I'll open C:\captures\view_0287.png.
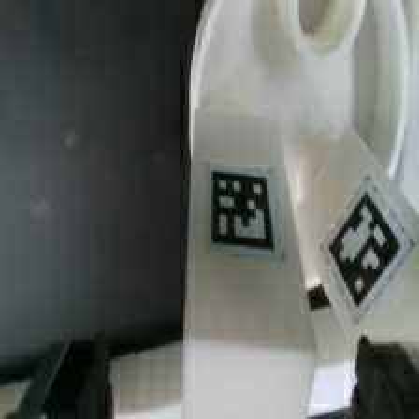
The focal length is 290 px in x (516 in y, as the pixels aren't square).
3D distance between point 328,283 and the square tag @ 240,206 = 5.5 centimetres
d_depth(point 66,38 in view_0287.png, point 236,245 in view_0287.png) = 5.2 centimetres
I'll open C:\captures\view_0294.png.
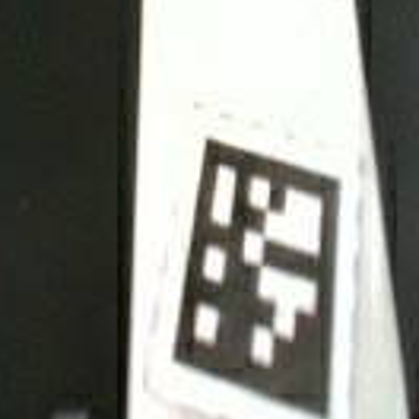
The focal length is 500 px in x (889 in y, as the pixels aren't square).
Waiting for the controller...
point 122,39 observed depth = 12.7 centimetres
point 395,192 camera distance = 10.7 centimetres
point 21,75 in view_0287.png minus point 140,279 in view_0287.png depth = -3.4 centimetres
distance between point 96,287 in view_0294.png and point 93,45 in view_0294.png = 3.8 centimetres
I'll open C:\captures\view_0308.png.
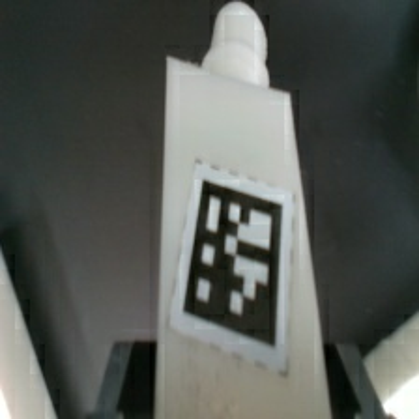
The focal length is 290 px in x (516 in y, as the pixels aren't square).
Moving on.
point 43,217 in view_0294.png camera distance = 11.5 centimetres
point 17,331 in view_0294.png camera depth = 10.8 centimetres
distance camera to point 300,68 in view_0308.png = 17.5 centimetres
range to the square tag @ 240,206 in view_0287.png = 10.4 centimetres
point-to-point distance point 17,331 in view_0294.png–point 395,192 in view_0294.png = 8.2 centimetres
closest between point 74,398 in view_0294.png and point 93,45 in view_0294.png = point 74,398 in view_0294.png
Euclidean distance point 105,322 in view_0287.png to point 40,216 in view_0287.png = 5.3 centimetres
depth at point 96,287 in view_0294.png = 10.8 centimetres
